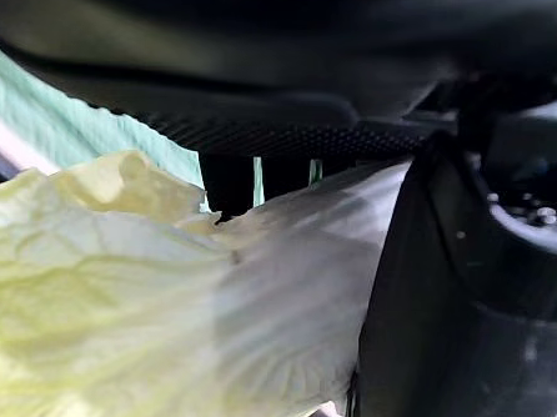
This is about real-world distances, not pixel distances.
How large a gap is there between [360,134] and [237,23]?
0.03 metres

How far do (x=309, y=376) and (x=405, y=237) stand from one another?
0.136 ft

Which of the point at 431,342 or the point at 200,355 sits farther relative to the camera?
the point at 200,355

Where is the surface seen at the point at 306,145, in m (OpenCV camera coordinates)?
(0.006, -0.012, 0.077)

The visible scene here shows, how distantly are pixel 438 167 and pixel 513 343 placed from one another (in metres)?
0.03

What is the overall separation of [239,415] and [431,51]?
0.260ft

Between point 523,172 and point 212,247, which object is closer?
point 523,172

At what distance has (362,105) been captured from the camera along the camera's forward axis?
56 millimetres

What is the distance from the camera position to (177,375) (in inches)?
3.43

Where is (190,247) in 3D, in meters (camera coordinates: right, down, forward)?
(-0.021, 0.010, 0.093)

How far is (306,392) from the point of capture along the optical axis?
0.08m

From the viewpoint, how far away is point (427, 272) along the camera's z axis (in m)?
0.05

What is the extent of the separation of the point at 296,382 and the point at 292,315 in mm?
15

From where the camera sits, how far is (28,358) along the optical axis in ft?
0.31

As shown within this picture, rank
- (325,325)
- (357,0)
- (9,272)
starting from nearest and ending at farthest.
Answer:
(357,0), (325,325), (9,272)

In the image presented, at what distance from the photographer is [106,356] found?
0.09 meters

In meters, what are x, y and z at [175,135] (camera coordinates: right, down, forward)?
(-0.020, -0.014, 0.079)

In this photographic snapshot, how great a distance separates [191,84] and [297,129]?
2.1 centimetres

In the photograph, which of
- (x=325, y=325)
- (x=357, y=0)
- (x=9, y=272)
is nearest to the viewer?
(x=357, y=0)

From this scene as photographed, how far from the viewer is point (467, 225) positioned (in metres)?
0.04

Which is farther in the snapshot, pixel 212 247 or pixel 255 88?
pixel 212 247

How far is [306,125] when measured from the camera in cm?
6.5

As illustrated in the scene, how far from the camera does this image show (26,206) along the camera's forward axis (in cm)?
10.8
